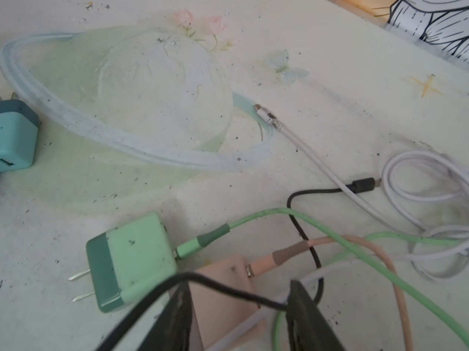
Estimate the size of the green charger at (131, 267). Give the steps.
Actual size ≈ 4.1 cm
Edge pixels: (116, 228), (143, 296)
Apparent size = √((143 - 116)² + (296 - 228)²) = 73 px
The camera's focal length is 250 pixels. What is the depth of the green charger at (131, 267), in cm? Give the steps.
Distance = focal length · actual size / apparent size = 250 · 4.1 / 73 = 14.0 cm
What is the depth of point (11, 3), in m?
0.276
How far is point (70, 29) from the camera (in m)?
0.264
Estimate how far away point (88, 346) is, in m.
0.148
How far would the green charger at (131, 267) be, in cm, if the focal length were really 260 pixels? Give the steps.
Distance = focal length · actual size / apparent size = 260 · 4.1 / 73 = 14.6 cm
